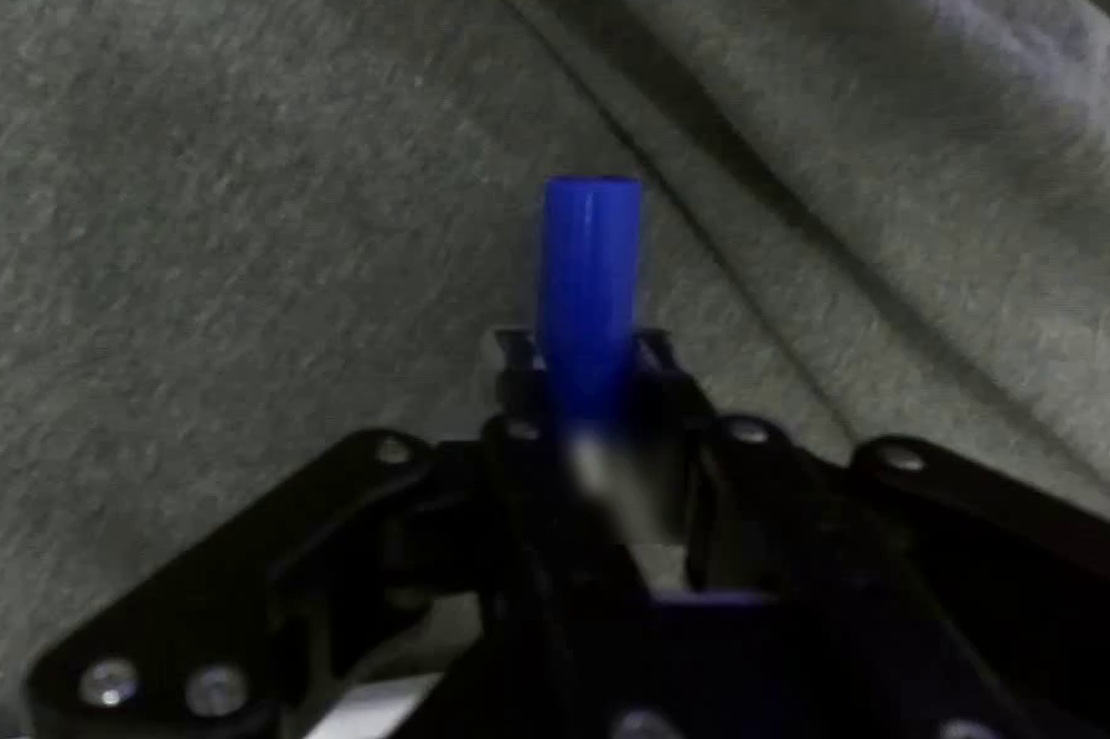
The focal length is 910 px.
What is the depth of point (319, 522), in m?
0.104
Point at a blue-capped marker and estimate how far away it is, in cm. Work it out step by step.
Location: (592, 203)
Edge pixels: (579, 430), (593, 177)
Size in pixels = sqrt((593 - 579)^2 + (430 - 177)^2) = 253 px
True size ≈ 4.3 cm
Distance = focal length * true size / size in pixels = 910 * 4.3 / 253 = 15.5 cm
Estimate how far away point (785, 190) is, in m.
0.191
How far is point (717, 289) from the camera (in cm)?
19.9
